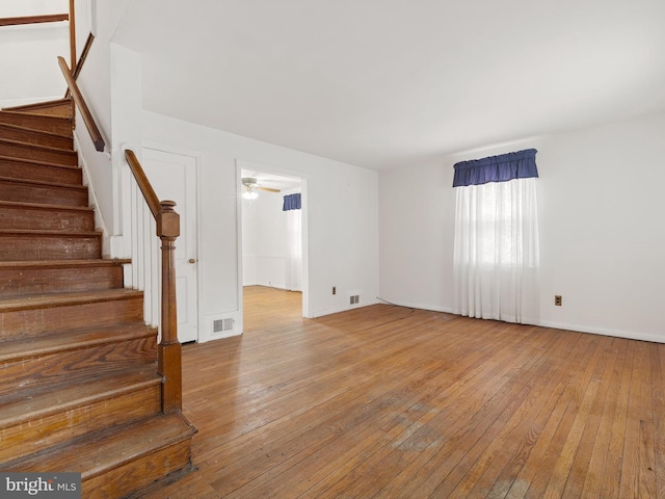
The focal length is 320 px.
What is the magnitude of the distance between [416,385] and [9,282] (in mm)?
2773

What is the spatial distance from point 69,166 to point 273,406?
9.06 ft

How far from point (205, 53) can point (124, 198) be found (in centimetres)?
119

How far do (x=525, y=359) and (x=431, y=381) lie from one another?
1.14 meters

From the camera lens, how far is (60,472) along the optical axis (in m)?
1.27

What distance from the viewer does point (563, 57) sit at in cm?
233

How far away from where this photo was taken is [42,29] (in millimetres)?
3938

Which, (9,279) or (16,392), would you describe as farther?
(9,279)

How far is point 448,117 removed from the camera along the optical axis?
11.3 feet

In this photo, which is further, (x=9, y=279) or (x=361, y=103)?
(x=361, y=103)

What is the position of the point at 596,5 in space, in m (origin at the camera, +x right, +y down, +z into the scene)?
(1.53, -1.41, 1.82)

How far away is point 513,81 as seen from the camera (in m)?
2.66

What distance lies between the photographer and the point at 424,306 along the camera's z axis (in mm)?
5266

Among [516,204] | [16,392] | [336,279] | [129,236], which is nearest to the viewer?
[16,392]

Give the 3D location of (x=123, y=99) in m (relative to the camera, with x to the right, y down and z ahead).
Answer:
(-1.51, -1.08, 2.28)

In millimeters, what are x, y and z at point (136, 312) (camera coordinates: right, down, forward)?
(-1241, 398, 1997)

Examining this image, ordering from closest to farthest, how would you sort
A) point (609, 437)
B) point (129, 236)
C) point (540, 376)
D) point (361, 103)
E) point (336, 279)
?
point (609, 437)
point (129, 236)
point (540, 376)
point (361, 103)
point (336, 279)

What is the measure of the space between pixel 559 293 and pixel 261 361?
3.74m

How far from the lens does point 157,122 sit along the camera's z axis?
3285 millimetres

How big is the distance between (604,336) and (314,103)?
4192 millimetres

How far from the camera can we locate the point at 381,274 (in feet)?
19.2

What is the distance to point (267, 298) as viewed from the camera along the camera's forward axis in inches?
257

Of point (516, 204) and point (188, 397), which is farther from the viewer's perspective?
point (516, 204)
